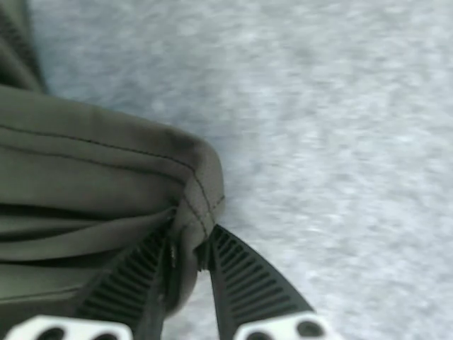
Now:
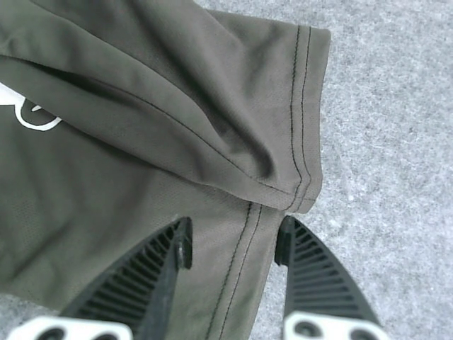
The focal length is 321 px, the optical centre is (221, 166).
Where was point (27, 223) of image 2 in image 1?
out of view
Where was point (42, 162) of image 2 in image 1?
out of view
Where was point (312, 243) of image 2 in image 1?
on the gripper
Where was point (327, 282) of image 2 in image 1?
on the gripper
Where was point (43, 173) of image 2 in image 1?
out of view
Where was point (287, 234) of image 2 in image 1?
on the gripper
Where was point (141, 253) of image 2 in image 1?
on the gripper
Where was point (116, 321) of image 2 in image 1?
on the gripper
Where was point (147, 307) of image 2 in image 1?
on the gripper
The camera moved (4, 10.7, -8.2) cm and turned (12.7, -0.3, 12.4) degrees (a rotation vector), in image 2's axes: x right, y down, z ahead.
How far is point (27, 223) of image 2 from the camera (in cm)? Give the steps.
Match in image 1: out of view, so can't triangulate
Depth ~ 16.0 cm
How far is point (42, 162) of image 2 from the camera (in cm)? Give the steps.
Match in image 1: out of view, so can't triangulate
Depth ~ 16.5 cm
